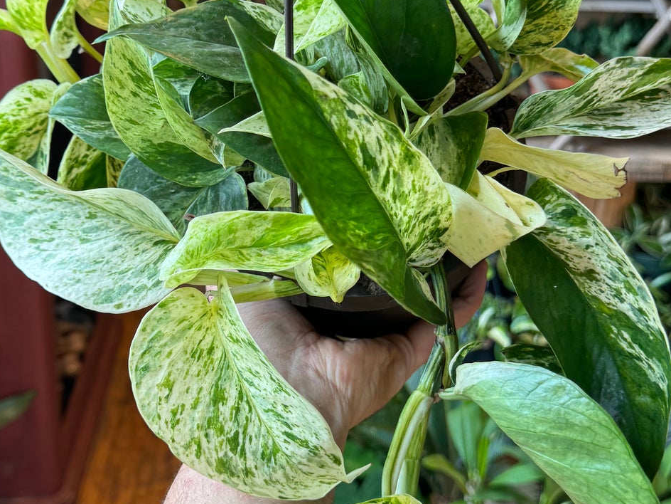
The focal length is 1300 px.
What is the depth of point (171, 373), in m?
0.684
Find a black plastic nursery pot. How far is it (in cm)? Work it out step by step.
Pixel: (367, 307)
Edge pixels: (310, 322), (463, 283)
Apparent span = sqrt((463 - 310)**2 + (322 - 283)**2) = 158 px
True span ~ 9.3 cm
Distance from the camera = focal length * true span / apparent span = 1300 * 9.3 / 158 = 76.5 cm
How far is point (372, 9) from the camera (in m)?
0.671
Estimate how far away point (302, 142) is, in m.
0.604
